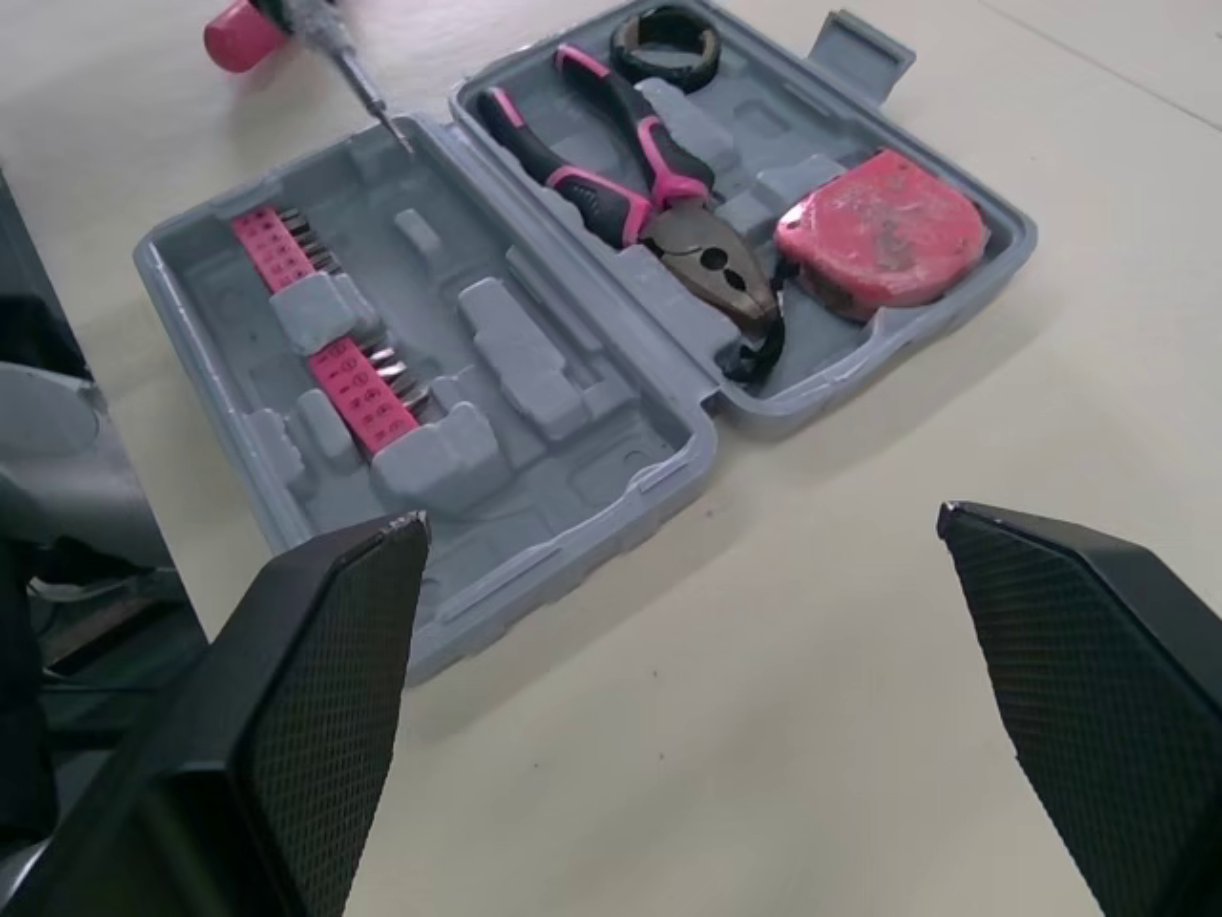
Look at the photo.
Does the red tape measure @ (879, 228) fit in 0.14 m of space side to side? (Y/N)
Y
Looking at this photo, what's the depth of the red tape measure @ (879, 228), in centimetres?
24.0 cm
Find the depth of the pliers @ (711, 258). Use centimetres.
25.0 cm
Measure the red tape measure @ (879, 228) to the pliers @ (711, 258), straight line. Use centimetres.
5.4 cm
